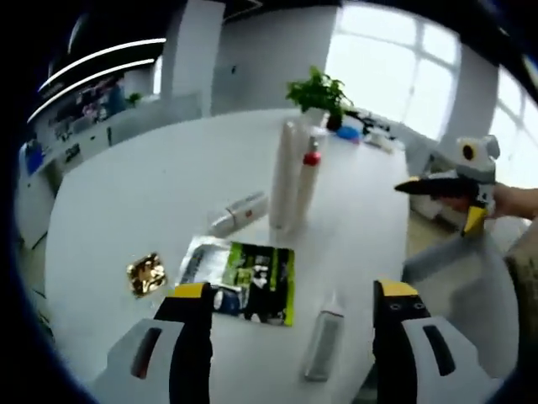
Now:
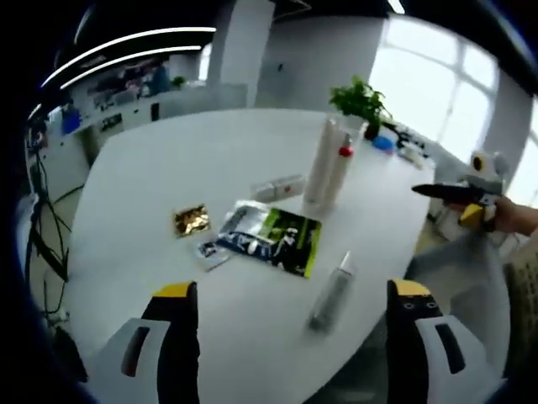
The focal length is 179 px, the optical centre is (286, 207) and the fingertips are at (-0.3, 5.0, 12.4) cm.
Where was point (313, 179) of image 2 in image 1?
[278, 198]
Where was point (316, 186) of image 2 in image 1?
[282, 206]
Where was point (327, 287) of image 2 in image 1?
[315, 336]
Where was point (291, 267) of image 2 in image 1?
[267, 317]
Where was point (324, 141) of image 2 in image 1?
[284, 150]
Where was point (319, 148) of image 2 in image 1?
[278, 159]
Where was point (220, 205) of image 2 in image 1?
[175, 249]
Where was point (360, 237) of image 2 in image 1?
[340, 260]
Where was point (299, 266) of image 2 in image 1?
[274, 313]
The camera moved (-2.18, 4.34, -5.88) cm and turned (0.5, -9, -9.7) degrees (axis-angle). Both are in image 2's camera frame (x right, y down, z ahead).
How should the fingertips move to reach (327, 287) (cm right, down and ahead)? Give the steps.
Match in image 1: (315, 336)
Lens distortion: too large to triangulate
Depth: about 20.1 cm
Right of the camera: about 5.1 cm
Down from the camera: about 9.9 cm
Offset = (right, down, depth) - fingertips = (5.1, 9.9, 20.1) - (-0.3, 5.0, 12.4) = (5.4, 4.9, 7.7) cm
Between the fingers? no
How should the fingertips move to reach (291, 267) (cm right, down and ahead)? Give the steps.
Match in image 1: (267, 317)
Lens distortion: too large to triangulate
Depth: about 24.3 cm
Right of the camera: about 0.7 cm
Down from the camera: about 8.5 cm
Offset = (right, down, depth) - fingertips = (0.7, 8.5, 24.3) - (-0.3, 5.0, 12.4) = (1.0, 3.5, 11.9) cm
Between the fingers? no
